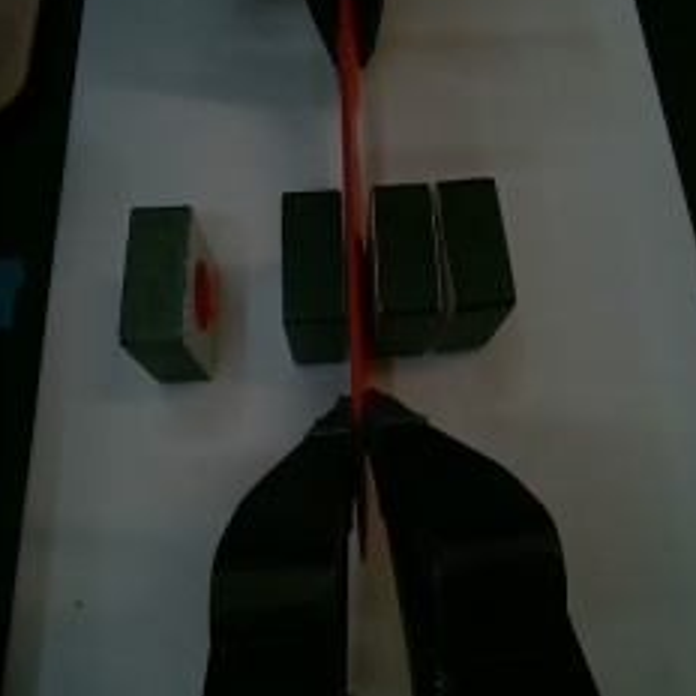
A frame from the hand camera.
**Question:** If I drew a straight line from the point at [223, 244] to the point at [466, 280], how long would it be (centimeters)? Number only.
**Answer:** 10.2

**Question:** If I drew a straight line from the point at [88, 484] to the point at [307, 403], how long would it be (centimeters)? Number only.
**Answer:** 8.3

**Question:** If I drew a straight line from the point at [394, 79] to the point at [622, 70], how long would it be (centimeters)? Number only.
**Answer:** 10.9

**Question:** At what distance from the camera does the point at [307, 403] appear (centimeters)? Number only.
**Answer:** 17.7

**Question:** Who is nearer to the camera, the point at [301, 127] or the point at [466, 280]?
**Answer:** point at [466, 280]

